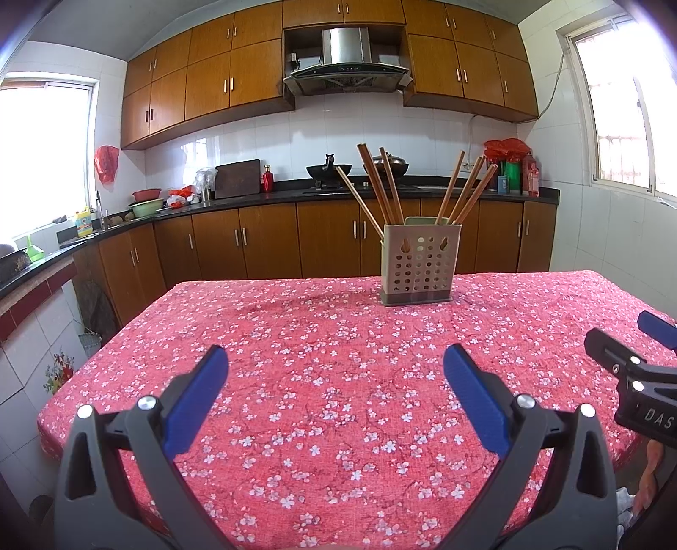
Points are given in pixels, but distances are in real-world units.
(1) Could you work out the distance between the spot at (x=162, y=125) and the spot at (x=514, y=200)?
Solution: 9 ft.
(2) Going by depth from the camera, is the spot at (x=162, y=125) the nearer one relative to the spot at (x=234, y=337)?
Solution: No.
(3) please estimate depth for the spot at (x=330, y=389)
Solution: 1 ft.
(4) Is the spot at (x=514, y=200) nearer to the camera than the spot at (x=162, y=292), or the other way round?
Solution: The spot at (x=514, y=200).
